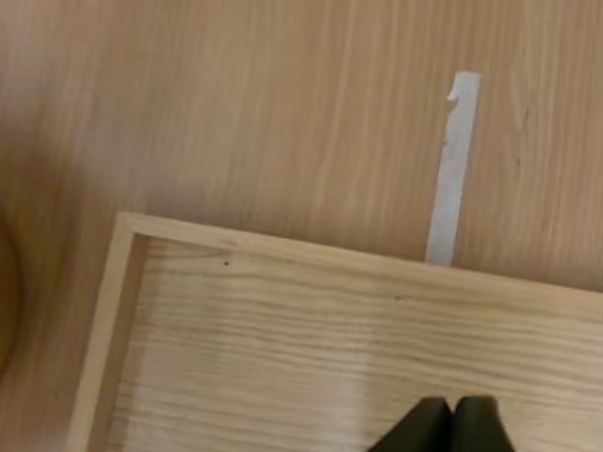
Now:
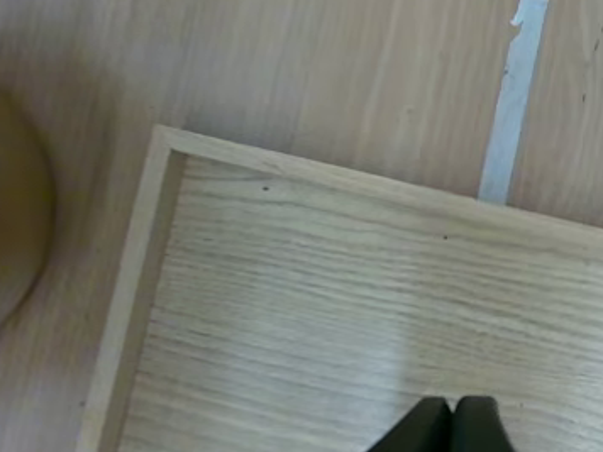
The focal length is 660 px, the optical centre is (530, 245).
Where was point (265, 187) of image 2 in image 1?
[225, 262]
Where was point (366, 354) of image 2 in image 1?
[328, 413]
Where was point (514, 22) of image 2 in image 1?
[450, 98]
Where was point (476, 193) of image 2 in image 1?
[424, 256]
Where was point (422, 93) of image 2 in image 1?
[369, 167]
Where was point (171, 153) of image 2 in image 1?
[135, 236]
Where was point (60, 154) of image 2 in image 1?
[26, 242]
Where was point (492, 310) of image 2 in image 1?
[443, 364]
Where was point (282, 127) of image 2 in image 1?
[239, 205]
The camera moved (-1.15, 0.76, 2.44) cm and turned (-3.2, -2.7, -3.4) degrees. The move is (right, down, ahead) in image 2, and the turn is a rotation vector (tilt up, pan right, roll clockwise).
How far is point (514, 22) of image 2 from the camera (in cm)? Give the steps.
Match in image 1: (450, 98)
Lens distortion: small
Without the rotation = (450, 98) rotated by (3.2, 2.7, 3.4) degrees = (491, 56)
Parallax in y = 56 − 22 = 34 px
Pixels from centre = 56 − 245 = -189 px
Depth = (focal length × move down − pixels from centre × move ahead) / parallax = (660 × 0.76 − (-189) × 2.44) / 34 = (501.6 − (-461.16)) / 34 = 962.76 / 34 = 28.3 cm
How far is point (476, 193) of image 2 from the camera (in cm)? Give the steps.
Match in image 1: (424, 256)
Lens distortion: small
Without the rotation = (424, 256) rotated by (3.2, 2.7, 3.4) degrees = (456, 214)
Parallax in y = 214 − 193 = 21 px
Pixels from centre = 214 − 245 = -31 px
Depth = (focal length × move down − pixels from centre × move ahead) / parallax = (660 × 0.76 − (-31) × 2.44) / 21 = (501.6 − (-75.64)) / 21 = 577.24 / 21 = 27.5 cm
